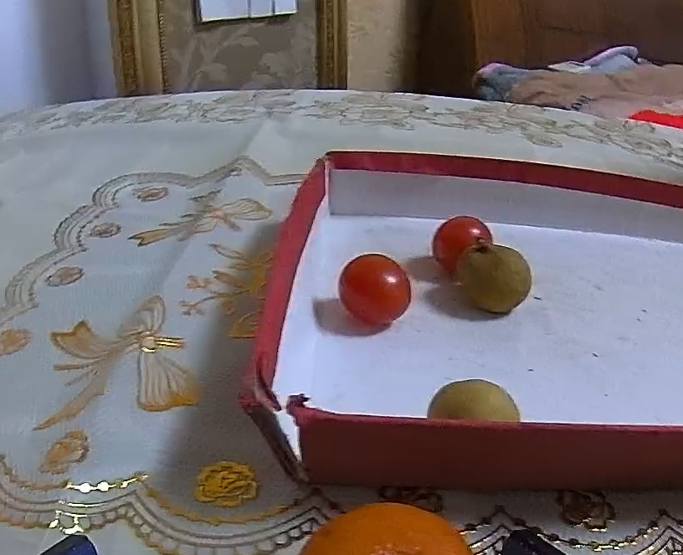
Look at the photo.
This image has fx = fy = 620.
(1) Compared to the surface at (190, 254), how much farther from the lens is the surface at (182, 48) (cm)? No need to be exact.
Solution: Around 59 cm.
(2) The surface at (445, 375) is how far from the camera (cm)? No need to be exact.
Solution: Around 22 cm.
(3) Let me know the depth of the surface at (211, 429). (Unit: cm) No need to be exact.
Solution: Around 19 cm.
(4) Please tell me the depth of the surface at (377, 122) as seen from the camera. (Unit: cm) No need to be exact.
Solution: Around 51 cm.
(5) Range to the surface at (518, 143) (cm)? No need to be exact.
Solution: Around 48 cm.
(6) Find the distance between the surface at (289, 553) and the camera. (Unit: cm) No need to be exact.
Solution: Around 15 cm.
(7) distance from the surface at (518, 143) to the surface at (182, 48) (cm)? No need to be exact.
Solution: Around 58 cm.
